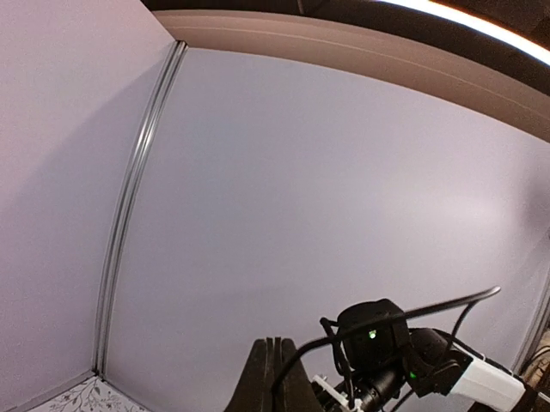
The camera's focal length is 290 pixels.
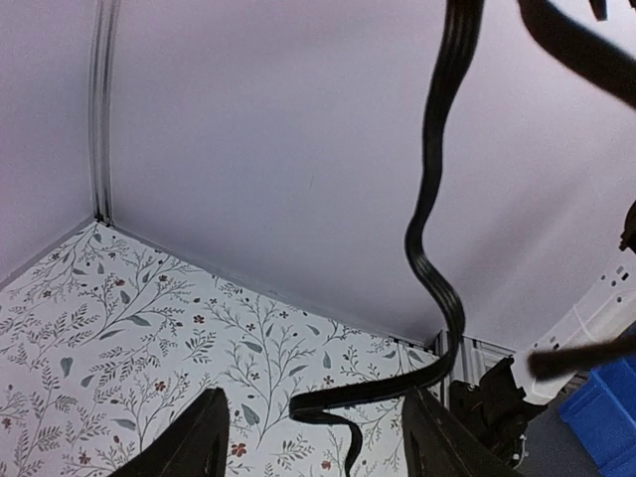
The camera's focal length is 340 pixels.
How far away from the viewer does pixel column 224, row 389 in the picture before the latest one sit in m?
0.594
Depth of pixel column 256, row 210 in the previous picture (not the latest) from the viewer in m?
0.611
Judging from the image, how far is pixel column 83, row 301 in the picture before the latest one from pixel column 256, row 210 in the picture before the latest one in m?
0.490
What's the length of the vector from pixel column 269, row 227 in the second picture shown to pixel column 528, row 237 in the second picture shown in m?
0.426
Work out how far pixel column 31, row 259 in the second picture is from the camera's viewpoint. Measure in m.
0.452
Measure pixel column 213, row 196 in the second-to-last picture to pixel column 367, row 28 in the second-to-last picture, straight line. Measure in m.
1.954
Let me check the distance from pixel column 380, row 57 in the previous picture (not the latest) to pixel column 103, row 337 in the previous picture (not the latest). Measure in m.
2.477
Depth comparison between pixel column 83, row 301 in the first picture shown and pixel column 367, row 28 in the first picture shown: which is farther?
pixel column 367, row 28 in the first picture shown
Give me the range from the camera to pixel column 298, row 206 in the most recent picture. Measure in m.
0.533
